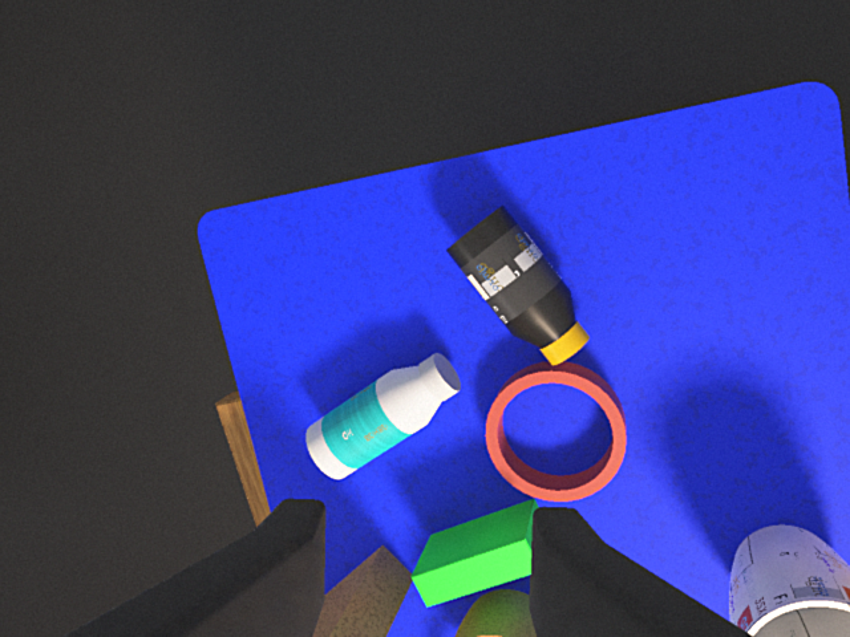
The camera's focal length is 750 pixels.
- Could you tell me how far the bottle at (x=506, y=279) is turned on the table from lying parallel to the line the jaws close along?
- 49°
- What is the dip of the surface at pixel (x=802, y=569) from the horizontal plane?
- 87°
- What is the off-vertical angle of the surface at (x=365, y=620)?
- 0°
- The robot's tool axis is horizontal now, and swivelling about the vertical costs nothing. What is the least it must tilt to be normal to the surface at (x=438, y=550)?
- 0°
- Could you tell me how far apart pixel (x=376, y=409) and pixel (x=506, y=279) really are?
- 13 centimetres
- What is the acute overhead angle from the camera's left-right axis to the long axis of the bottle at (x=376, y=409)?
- 37°
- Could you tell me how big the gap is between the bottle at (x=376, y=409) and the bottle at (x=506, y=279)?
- 5 centimetres
